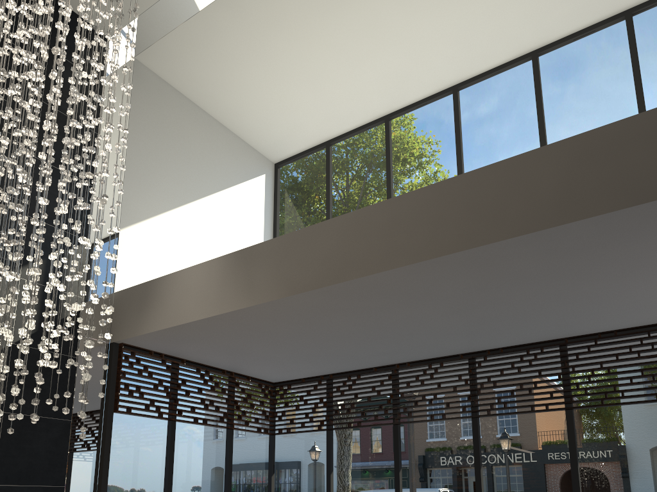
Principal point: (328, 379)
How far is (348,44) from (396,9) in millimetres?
601

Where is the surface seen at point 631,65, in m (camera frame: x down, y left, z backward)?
(-2.95, -2.84, -5.20)

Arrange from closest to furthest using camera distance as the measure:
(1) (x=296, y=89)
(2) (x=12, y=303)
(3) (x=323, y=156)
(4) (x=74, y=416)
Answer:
(2) (x=12, y=303)
(4) (x=74, y=416)
(1) (x=296, y=89)
(3) (x=323, y=156)

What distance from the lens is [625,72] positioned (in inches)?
205

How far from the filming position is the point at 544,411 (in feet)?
16.5

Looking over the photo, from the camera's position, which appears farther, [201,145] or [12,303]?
[201,145]

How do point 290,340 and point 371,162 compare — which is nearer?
point 290,340

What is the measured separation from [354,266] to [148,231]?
9.69 ft

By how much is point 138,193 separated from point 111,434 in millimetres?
2488

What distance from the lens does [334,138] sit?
714 centimetres

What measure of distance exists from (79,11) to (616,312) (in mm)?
4642

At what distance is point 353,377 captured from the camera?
6.32m

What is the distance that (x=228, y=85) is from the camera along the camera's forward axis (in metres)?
6.24

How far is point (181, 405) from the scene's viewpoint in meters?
5.65

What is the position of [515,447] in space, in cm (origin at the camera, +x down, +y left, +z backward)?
(64, -175, -518)

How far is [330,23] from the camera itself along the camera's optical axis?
543cm

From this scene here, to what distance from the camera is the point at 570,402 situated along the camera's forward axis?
16.1 ft

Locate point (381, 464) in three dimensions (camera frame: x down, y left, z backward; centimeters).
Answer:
(93, -57, -594)

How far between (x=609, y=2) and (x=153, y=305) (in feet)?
16.7

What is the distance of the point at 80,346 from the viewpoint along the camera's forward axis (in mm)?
4916

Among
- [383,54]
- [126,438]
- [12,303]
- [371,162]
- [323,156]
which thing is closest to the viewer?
[12,303]

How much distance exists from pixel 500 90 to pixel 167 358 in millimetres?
4533
